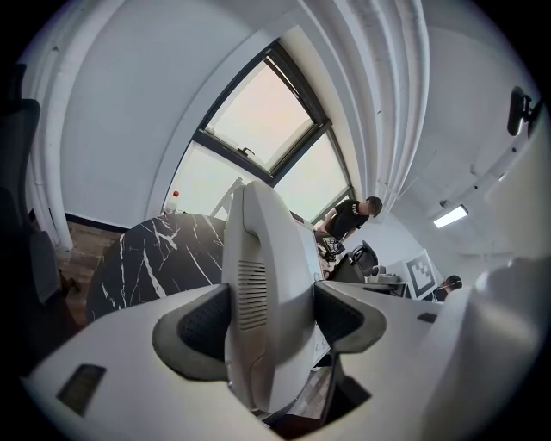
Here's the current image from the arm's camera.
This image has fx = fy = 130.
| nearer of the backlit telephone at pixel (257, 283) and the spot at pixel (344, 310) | The spot at pixel (344, 310) |
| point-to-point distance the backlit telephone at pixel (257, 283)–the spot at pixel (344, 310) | 2.7 inches |
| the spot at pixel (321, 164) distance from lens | 63.1 inches |
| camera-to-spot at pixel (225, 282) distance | 4.1 inches |
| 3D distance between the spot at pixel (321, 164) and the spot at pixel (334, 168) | 13.1 inches |
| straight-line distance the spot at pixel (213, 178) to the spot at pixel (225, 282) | 47.7 inches |
